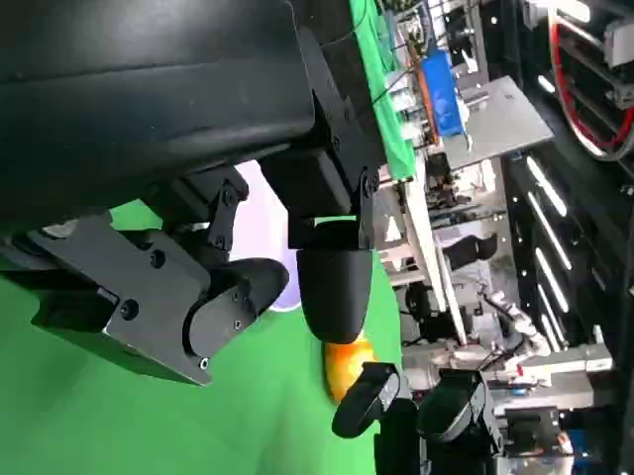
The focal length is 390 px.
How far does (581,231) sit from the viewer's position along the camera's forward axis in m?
5.101

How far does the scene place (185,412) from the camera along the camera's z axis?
21.0cm

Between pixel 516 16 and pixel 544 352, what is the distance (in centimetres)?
519.1

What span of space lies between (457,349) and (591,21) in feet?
15.134

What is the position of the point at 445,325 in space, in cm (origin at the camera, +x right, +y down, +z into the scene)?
(101.5, 71.5, 322.2)

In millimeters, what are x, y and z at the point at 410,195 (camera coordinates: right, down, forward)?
(314, -156, 1393)

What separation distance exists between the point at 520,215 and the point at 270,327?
5808 mm

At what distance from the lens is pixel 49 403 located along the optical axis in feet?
0.483

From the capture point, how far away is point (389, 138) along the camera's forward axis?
3.629 feet

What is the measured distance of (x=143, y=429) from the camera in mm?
182

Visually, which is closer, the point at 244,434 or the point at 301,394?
the point at 244,434

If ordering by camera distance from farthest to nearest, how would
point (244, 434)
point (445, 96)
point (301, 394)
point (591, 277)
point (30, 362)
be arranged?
point (591, 277)
point (445, 96)
point (301, 394)
point (244, 434)
point (30, 362)

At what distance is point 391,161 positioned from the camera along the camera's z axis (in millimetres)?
1153

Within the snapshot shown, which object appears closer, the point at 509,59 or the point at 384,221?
the point at 384,221

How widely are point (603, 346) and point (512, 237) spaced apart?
129.44 inches

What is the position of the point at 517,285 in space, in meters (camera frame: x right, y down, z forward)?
(2.702, 0.646, 5.378)

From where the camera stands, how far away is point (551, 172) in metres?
5.293

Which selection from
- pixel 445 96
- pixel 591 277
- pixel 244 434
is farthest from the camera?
pixel 591 277

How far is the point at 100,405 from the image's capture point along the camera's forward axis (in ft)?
0.544

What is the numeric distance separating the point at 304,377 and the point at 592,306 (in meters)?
5.931

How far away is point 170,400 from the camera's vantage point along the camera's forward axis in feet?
0.664

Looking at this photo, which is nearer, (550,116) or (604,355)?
(604,355)

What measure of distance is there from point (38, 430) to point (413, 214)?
1344 millimetres
